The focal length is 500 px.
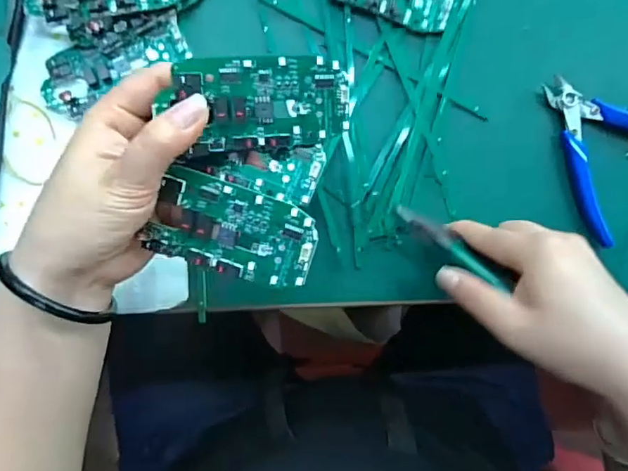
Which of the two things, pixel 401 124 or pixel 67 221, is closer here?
pixel 67 221

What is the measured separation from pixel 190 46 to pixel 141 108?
11.5 centimetres

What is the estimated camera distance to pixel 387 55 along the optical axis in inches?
14.14

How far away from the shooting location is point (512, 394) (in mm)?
514

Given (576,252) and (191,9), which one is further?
(191,9)

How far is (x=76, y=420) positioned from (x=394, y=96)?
29.2 cm

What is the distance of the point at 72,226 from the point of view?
24.3 centimetres

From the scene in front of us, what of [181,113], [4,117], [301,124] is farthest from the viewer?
[4,117]

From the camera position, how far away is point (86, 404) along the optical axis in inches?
11.86

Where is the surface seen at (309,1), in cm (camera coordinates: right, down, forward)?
(-0.3, -16.7, 35.8)

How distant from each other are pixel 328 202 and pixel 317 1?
145 millimetres

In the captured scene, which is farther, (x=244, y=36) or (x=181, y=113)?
(x=244, y=36)

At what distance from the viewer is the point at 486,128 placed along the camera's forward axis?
36.7 centimetres

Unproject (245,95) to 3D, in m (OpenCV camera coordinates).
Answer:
(-0.034, -0.071, 0.256)

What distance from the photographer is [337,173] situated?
0.353 metres

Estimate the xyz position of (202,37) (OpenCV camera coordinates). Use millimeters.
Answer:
(-77, -137, 350)

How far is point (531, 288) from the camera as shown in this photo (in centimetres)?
27.3

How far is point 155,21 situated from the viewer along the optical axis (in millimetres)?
341

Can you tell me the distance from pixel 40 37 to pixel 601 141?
0.408 m

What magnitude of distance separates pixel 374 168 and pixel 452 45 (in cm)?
10.9

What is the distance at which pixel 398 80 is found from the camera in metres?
0.359

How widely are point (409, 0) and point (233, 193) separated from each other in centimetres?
21.1

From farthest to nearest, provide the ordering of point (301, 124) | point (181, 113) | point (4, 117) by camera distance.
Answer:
point (4, 117), point (301, 124), point (181, 113)
